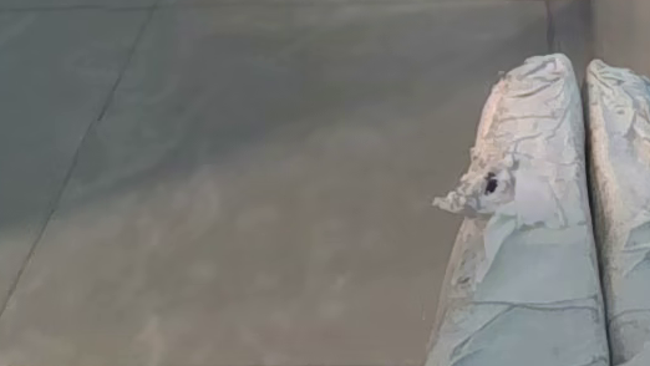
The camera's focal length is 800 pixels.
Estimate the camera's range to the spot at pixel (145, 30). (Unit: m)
Around 1.31 metres
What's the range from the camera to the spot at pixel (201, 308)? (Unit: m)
Around 0.94 metres
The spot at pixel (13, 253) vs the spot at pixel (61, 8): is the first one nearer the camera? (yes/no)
Yes
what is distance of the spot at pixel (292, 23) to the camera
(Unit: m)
Around 1.26 metres
